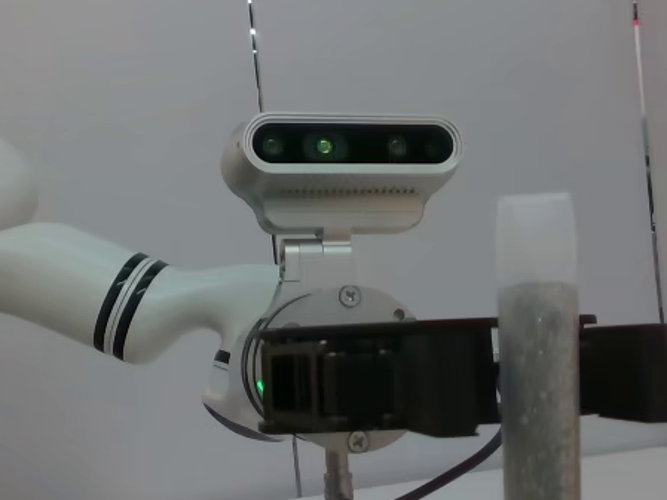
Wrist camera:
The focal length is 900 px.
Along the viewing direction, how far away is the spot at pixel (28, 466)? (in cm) 86.6
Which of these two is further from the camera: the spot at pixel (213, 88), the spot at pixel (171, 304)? spot at pixel (213, 88)
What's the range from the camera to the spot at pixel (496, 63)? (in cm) 91.6
